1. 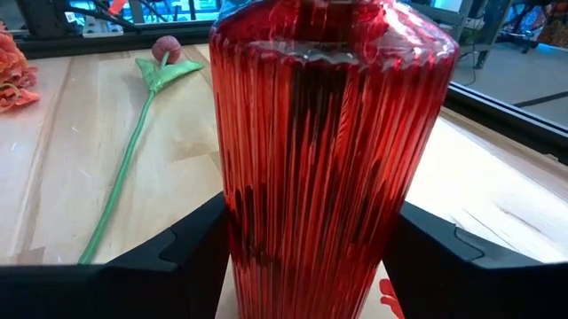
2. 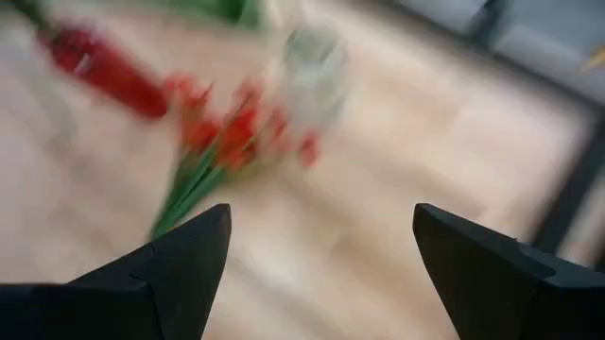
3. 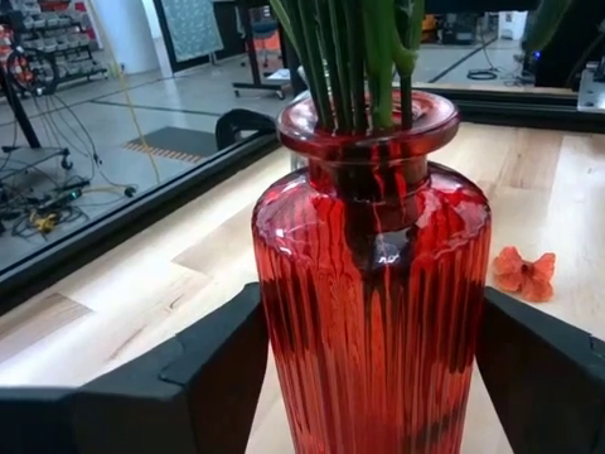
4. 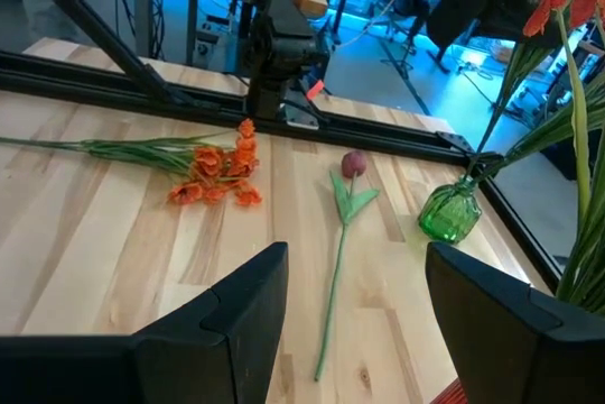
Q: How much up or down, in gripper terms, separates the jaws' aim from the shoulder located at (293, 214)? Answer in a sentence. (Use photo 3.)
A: The TCP, moving up or down in the tool frame to center on the shoulder located at (293, 214), needs to go 30 millimeters up.
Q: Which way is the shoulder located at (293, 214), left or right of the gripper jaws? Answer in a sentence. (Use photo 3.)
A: The side of the gripper that the shoulder located at (293, 214) is on is the left.
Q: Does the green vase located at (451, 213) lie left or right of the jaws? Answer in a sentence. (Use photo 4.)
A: The green vase located at (451, 213) lies to the gripper's right.
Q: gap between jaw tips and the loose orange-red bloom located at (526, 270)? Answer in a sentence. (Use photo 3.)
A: The separation between the fingertips and the loose orange-red bloom located at (526, 270) measures 150 millimeters.
